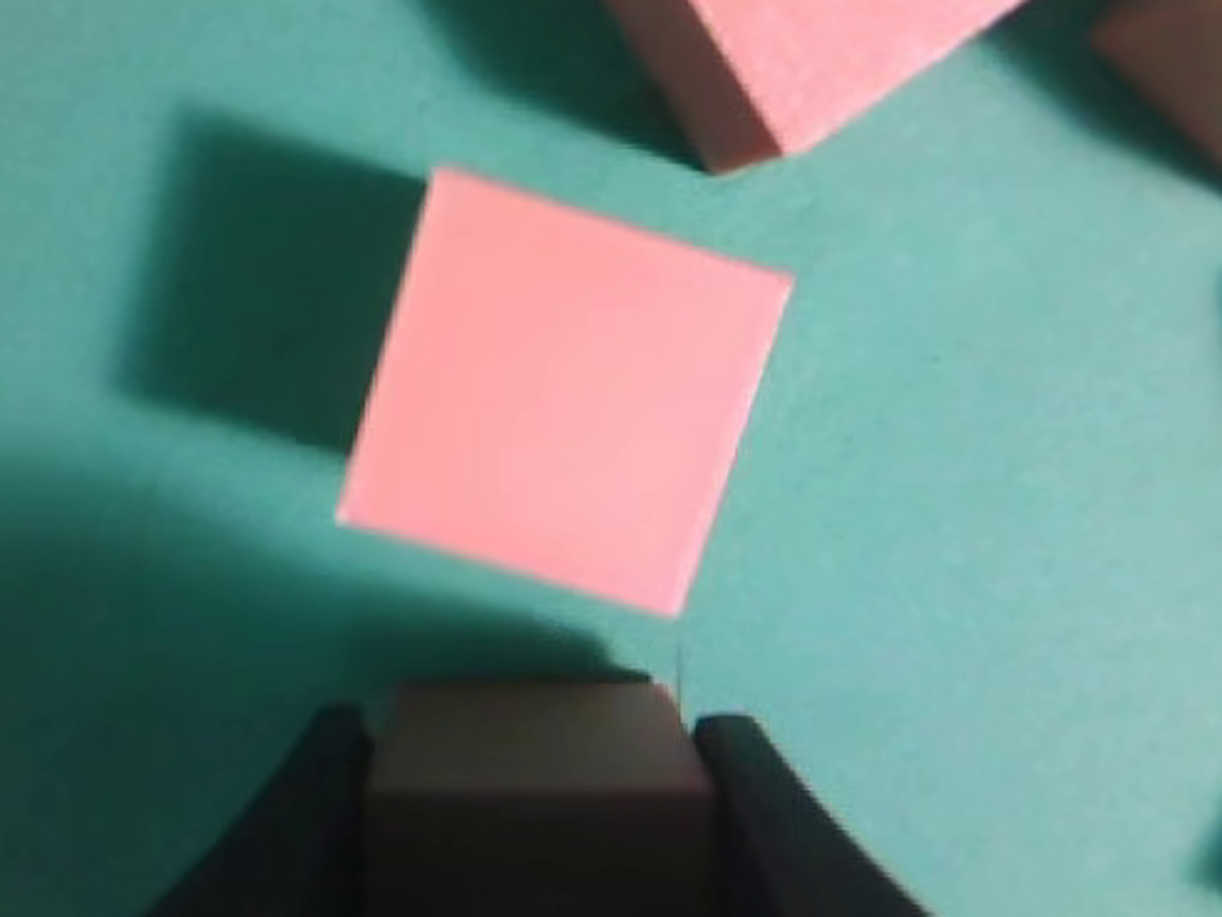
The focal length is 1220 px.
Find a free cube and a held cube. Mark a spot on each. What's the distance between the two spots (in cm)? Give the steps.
Free cube: pixel (565, 393), depth ≈ 9.8 cm
Held cube: pixel (535, 846), depth ≈ 9.5 cm
Offset across the image ≈ 3.6 cm
Depth offset = 9.8 - 9.5 = 0.3 cm
Distance = √(offset across the image² + depth offset²) = √(3.6² + 0.3²) = 3.6 cm
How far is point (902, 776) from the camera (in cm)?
13.9
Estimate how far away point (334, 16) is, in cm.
12.2
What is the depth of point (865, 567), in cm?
13.5
